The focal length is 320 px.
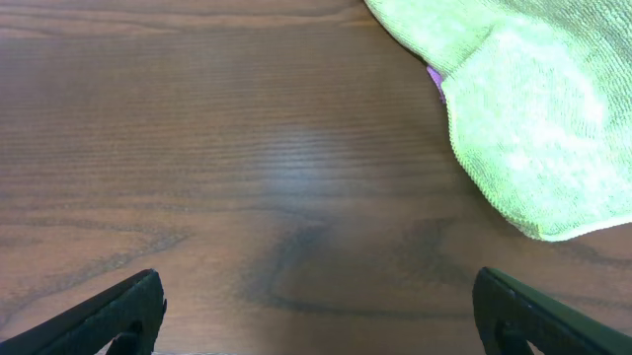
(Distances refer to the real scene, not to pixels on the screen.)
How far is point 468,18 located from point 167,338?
11.26 inches

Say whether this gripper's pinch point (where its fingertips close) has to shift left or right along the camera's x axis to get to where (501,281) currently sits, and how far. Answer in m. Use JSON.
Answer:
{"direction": "right", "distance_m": 0.049}

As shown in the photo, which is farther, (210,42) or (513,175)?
(210,42)

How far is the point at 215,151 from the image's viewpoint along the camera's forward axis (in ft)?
0.709

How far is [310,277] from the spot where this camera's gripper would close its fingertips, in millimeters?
86

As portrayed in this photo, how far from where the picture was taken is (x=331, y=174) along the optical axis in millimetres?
209

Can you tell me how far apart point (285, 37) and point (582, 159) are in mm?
236

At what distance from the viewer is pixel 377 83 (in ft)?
0.813

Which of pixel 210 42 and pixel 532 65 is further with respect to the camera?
pixel 210 42

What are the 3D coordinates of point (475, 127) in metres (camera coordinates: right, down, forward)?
(0.107, -0.032, 0.210)

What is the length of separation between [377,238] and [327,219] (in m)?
0.032

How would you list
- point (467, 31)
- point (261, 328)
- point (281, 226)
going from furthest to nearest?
point (467, 31), point (281, 226), point (261, 328)

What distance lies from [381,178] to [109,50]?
9.49 inches

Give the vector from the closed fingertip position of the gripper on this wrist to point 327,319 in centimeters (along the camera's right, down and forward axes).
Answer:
(0.8, 4.1, 7.3)

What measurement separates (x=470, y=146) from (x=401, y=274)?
3.85 inches

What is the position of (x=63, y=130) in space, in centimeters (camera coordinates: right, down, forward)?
(-17.5, -3.2, 22.2)

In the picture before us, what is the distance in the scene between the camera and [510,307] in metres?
0.078

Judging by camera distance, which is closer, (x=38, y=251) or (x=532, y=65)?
(x=38, y=251)

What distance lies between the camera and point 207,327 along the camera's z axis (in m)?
0.165

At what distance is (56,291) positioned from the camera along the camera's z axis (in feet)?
0.565

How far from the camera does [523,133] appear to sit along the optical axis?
0.697 feet

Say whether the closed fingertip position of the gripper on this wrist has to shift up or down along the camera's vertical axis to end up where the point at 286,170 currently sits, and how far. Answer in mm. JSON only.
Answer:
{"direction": "up", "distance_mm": 39}

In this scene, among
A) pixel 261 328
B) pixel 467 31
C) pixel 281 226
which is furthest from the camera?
pixel 467 31

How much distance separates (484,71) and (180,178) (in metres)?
0.210

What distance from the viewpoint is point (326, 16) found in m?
0.284

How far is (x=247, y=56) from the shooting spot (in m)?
0.259

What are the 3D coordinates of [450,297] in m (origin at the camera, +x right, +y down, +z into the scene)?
(0.075, 0.066, 0.174)
